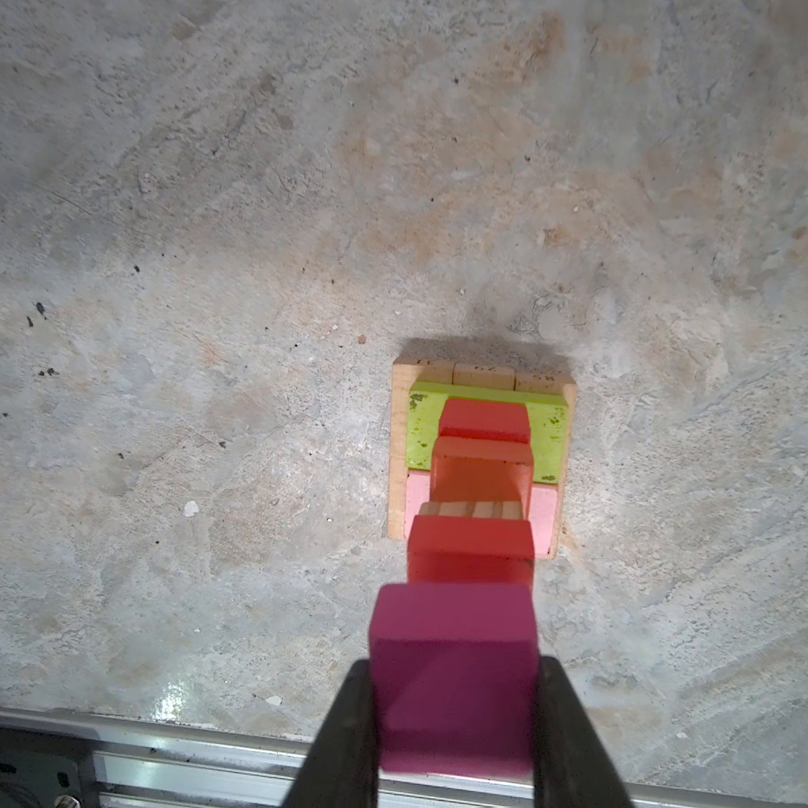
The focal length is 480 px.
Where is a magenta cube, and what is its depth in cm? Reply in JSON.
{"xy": [451, 636], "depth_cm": 8.5}
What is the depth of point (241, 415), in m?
0.219
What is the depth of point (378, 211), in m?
0.192
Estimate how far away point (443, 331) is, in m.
0.203
